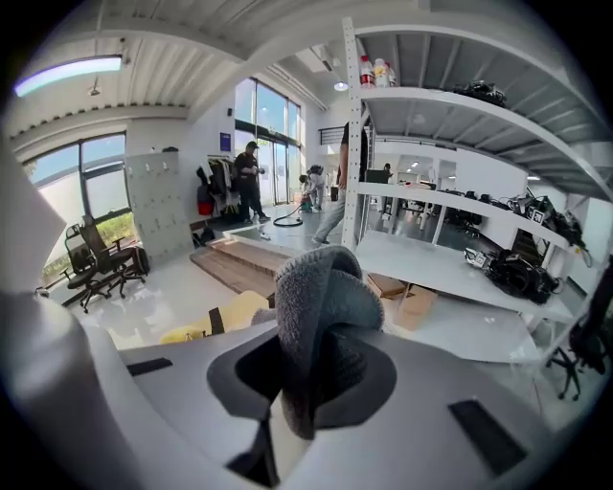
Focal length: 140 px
distance from camera to the spot at pixel (306, 151)? Give it in m. Leave out the unit.
5.36
When you look at this photo, can you tell me which of the two, the spot at pixel (349, 311) or the spot at pixel (374, 236), is positioned farther away from the camera that took it?
spot at pixel (374, 236)
Which of the spot at pixel (195, 274) and the spot at pixel (312, 134) is at the greater distance from the camera?
spot at pixel (312, 134)
Depth order question: does the spot at pixel (284, 153) come after the spot at pixel (311, 270) going away from the camera?
Yes.
Distance, the spot at pixel (195, 274) to the spot at pixel (306, 151)? Give it in m. Leave out the unit.
5.92
Please compute the straight-line distance between the spot at pixel (312, 134) and the spot at pixel (374, 236). Give it in m. Leave out the unit.
6.57
